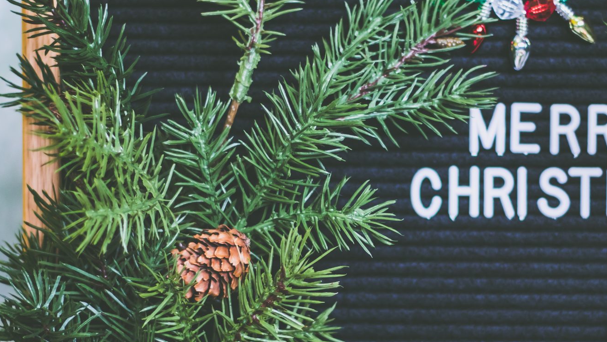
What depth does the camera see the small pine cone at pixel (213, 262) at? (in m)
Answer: About 0.452 m.
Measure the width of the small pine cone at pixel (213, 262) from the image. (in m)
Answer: About 0.027 m.
